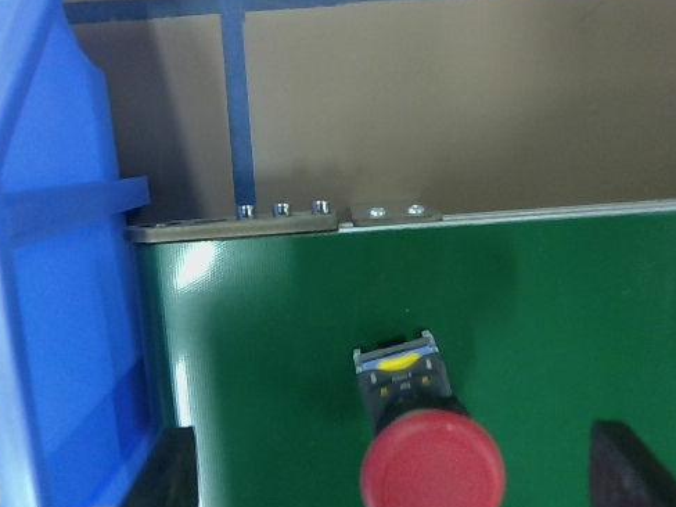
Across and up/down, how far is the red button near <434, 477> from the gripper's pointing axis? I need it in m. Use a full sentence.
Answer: The alignment correction needed for the red button near <434, 477> in gripper coordinates is 0.016 m to the right and 0.025 m down.
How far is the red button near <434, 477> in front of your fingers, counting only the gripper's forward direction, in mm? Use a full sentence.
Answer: The forward distance from the fingertips along the gripper's pointing direction to the red button near <434, 477> is 28 mm.
